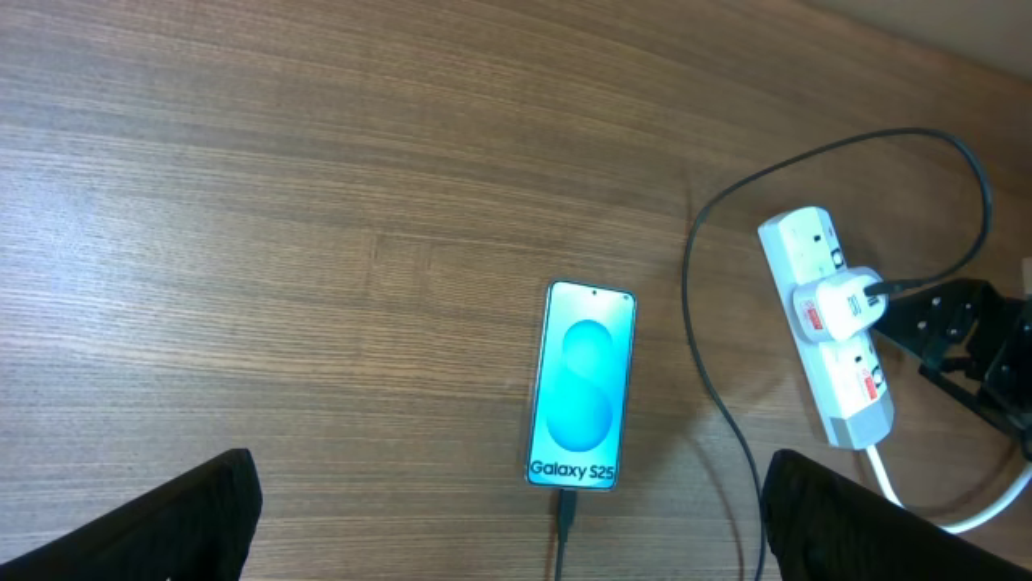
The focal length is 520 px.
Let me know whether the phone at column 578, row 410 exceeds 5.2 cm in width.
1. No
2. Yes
2. Yes
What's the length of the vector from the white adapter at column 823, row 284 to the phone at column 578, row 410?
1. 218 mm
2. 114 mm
1. 218 mm
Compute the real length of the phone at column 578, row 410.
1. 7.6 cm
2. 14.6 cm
2. 14.6 cm
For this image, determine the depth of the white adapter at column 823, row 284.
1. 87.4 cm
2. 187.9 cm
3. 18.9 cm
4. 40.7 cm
4. 40.7 cm
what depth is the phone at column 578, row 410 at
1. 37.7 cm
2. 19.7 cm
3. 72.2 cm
1. 37.7 cm
